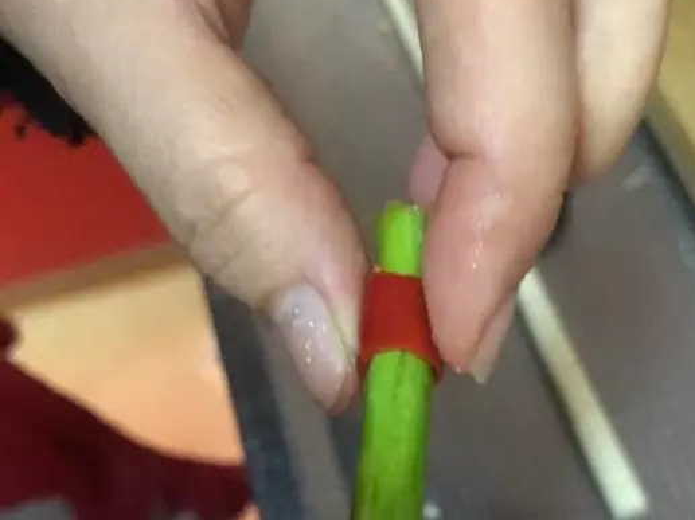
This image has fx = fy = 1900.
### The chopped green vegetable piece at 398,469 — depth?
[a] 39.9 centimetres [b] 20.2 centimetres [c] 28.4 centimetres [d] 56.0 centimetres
b

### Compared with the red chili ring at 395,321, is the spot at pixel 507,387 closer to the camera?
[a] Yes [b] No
b

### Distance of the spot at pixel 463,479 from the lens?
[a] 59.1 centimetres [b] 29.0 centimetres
b

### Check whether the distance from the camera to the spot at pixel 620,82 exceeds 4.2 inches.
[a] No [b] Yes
b

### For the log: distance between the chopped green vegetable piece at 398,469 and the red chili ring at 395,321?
1.6 centimetres

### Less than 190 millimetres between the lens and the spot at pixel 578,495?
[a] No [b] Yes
a

